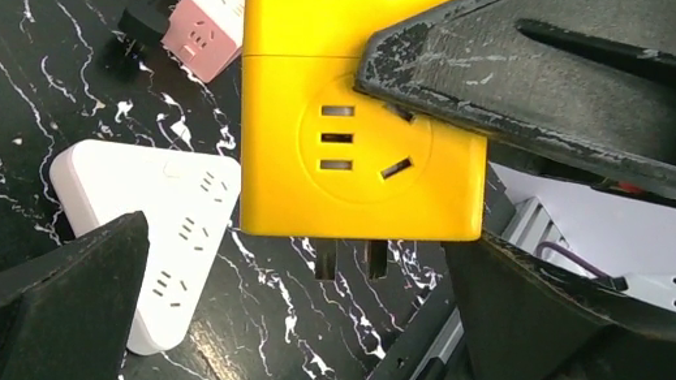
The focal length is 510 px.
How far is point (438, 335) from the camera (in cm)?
50.6
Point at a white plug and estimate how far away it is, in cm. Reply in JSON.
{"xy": [186, 191], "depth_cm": 34.5}
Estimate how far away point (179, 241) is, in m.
0.327
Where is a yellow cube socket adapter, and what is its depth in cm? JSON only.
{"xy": [339, 165], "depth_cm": 11.7}
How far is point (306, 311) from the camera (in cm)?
40.9
